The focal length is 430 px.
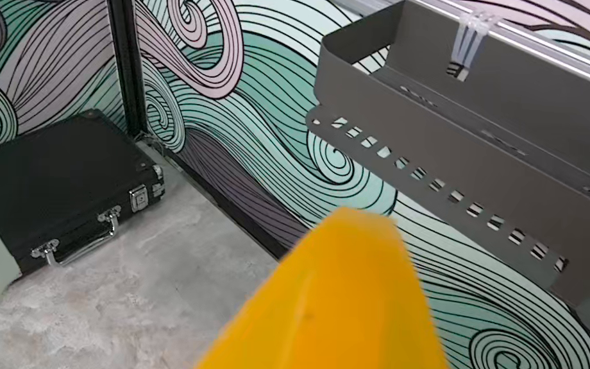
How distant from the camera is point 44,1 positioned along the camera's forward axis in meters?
0.613

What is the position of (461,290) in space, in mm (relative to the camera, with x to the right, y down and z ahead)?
(187, 113, 500)

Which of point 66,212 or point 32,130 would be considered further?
point 32,130

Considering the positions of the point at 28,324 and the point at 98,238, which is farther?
the point at 98,238

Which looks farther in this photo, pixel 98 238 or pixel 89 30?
pixel 89 30

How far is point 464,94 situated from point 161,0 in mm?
464

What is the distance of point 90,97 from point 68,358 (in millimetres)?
428

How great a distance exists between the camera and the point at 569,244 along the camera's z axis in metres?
0.236

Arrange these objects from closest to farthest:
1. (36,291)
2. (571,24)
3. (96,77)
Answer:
(571,24) < (36,291) < (96,77)

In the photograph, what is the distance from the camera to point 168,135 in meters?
0.763

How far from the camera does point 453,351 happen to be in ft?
1.767

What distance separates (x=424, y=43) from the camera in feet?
1.209

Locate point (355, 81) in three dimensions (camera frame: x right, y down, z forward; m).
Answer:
(0.037, -0.060, 0.280)

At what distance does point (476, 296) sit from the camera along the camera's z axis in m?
0.490

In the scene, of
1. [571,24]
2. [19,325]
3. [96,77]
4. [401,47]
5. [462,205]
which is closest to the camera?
[462,205]

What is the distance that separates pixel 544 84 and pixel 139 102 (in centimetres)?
65.8

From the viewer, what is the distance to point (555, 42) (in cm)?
33.7

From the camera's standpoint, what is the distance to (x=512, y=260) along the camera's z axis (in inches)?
10.36

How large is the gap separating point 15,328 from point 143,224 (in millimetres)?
221

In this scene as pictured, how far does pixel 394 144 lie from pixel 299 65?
0.272 m

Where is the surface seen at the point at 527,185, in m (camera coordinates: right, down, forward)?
(0.122, 0.001, 0.239)

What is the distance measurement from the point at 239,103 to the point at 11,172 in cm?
35.1

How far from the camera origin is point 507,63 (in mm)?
335
